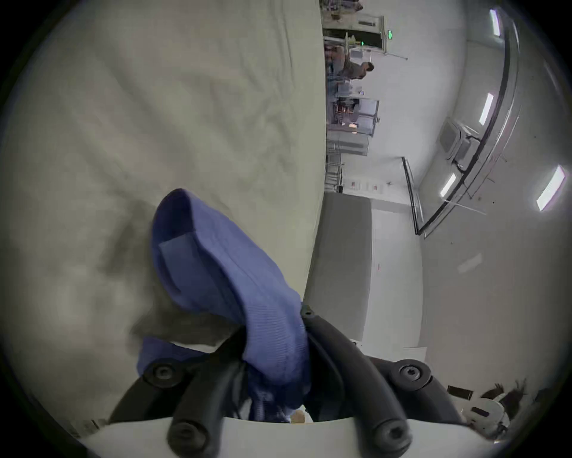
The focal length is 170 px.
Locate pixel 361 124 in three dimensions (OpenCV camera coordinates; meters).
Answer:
(3.202, -4.501, 5.897)

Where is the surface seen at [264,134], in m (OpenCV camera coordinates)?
(-0.033, -0.139, 0.223)

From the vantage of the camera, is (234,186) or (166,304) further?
(234,186)

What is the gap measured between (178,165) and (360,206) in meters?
1.678

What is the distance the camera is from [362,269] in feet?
4.052

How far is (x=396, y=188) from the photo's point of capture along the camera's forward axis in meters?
7.502

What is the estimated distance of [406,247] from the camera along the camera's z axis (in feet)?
21.125

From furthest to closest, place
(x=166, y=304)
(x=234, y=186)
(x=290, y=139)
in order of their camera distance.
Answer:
(x=290, y=139)
(x=234, y=186)
(x=166, y=304)

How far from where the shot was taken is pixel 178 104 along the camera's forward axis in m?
0.084

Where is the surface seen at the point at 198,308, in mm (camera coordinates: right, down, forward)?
(-87, 78, 142)

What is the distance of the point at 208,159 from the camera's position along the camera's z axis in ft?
0.440

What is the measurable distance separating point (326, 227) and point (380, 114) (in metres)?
6.716

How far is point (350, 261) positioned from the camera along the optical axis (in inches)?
50.61

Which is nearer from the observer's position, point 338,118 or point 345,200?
point 345,200

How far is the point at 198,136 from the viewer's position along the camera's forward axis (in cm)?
11.5

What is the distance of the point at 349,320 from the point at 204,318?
3.872 feet

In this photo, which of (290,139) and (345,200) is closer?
(290,139)

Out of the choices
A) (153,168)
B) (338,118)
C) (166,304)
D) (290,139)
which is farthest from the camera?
(338,118)

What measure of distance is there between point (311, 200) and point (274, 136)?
59.5 centimetres

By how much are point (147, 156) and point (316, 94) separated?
754mm

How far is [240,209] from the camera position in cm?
20.7

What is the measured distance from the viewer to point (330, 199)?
1.653 meters

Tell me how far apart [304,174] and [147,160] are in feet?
1.767
